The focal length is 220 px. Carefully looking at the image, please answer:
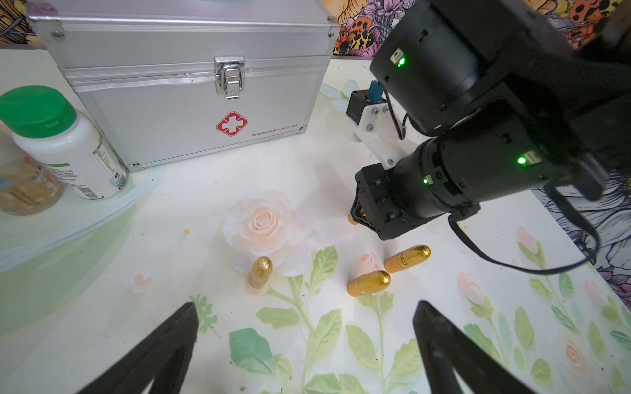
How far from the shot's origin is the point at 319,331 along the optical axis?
0.25 meters

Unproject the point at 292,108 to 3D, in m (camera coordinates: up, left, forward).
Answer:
(0.111, 0.023, 0.322)

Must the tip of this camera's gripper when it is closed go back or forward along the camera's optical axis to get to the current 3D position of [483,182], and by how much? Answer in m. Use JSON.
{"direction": "forward", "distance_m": 0.045}

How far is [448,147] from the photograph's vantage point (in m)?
0.15

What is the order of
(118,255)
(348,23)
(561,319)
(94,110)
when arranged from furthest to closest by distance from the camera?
1. (348,23)
2. (561,319)
3. (118,255)
4. (94,110)

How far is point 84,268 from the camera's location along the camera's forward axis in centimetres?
21.8

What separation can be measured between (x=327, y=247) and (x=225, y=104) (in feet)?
0.68

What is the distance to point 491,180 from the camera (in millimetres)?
136

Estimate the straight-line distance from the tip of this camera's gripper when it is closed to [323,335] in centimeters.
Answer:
18.1

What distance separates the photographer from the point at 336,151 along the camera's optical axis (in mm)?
384

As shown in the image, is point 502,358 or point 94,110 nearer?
point 94,110

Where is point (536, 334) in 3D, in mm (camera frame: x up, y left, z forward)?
(-193, -325, 316)

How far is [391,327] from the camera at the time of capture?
26.8 cm

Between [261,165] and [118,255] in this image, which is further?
[261,165]

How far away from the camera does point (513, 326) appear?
313 millimetres

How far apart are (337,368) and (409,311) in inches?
4.52

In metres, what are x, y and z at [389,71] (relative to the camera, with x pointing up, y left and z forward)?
(0.070, -0.051, 0.140)

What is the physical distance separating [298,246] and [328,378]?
0.432ft

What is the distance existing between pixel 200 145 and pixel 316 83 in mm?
174

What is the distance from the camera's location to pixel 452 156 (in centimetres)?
15.0

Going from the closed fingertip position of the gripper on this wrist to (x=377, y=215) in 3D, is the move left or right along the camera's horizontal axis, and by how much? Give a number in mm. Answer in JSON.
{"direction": "right", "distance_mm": 62}

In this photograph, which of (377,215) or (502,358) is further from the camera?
(502,358)

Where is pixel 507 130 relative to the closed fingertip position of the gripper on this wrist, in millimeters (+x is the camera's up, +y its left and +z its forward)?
(81, -108, 25)

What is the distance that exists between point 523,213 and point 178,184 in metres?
0.61

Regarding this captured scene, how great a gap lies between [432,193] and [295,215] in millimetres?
179

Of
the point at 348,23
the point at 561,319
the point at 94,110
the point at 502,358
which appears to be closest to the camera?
the point at 94,110

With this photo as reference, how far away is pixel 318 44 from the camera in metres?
0.26
